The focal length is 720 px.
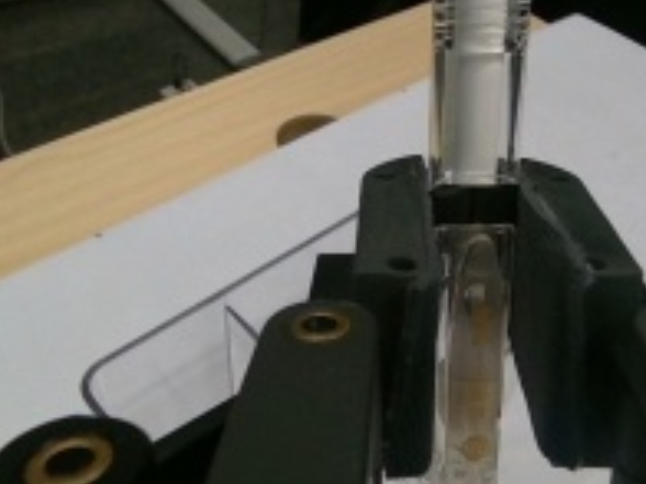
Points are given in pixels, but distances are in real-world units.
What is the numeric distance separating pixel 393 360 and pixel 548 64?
1.449 ft

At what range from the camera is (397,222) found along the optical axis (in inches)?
3.62

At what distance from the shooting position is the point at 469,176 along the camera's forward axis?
10.2 cm

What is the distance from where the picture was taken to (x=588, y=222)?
89mm

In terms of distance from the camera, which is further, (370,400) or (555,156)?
(555,156)

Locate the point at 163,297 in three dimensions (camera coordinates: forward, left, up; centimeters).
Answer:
(32.5, 6.8, -2.4)

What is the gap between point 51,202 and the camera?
1.278 feet

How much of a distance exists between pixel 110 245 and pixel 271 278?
155 millimetres

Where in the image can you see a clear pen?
(476, 130)

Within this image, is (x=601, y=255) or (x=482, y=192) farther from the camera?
(x=482, y=192)

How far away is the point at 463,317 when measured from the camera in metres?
0.106

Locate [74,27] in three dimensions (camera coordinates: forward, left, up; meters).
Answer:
(1.609, 0.531, 0.465)

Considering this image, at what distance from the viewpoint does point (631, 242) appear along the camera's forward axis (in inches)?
14.24

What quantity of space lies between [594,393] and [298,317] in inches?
1.43

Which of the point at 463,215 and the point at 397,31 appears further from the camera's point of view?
the point at 397,31

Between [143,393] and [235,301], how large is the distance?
3.4 cm

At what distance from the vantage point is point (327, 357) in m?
0.070

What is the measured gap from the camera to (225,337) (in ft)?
0.686
